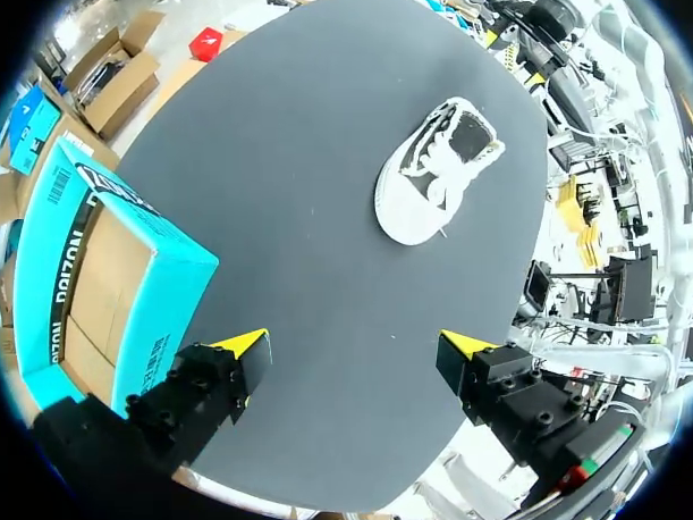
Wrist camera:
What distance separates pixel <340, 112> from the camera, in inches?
Close to 11.4 in.
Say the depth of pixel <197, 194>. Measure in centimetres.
Roughly 24.5 cm.
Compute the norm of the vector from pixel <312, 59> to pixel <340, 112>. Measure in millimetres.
Roughly 125 mm in a straight line.
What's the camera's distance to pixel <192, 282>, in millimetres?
Maybe 191 mm.
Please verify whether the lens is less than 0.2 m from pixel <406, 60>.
nope
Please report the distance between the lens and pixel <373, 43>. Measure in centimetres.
That's 31.0 cm.
